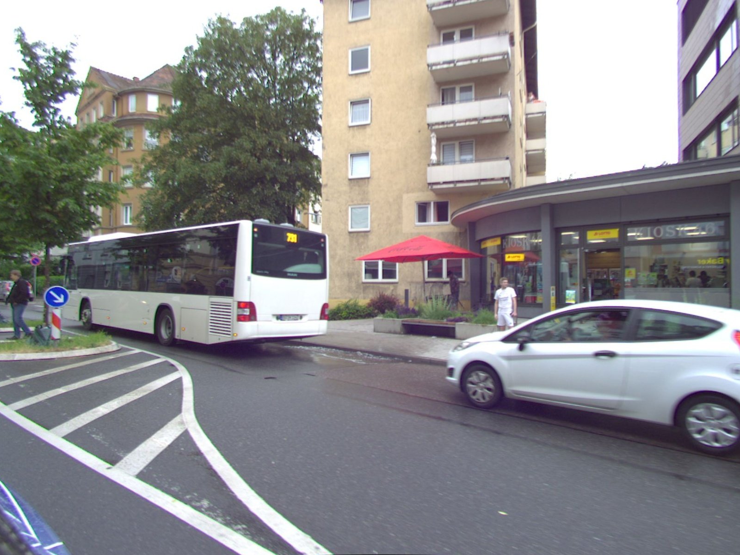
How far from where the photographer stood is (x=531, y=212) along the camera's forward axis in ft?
52.0

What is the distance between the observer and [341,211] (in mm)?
24400

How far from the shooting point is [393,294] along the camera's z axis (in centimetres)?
2325

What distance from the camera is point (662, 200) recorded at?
1306 cm

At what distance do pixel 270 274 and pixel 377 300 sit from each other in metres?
11.6

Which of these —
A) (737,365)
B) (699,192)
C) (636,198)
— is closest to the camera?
(737,365)

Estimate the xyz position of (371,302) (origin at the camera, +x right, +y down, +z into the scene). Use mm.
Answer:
(103, 1258, 23649)

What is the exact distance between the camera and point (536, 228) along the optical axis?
15.7 meters

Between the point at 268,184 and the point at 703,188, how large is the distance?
62.3ft

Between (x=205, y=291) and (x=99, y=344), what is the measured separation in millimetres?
2622

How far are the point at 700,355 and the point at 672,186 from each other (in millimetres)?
10282

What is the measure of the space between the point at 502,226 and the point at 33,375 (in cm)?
1440

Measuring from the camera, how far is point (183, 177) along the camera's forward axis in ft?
78.4

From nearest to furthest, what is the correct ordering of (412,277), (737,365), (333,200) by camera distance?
(737,365) → (412,277) → (333,200)

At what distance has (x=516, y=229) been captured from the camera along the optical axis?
16413 millimetres

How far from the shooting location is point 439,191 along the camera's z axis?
70.4 feet

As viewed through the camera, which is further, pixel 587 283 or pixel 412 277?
pixel 412 277

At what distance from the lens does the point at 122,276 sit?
13.7 metres

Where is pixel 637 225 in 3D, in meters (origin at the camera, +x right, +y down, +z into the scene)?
(8.05, -1.50, 13.69)

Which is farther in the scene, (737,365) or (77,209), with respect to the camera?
(77,209)

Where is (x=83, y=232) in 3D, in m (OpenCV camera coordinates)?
(-6.21, -0.95, 10.16)

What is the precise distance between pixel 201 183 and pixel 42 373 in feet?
65.6

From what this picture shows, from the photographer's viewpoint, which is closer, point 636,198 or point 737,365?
point 737,365
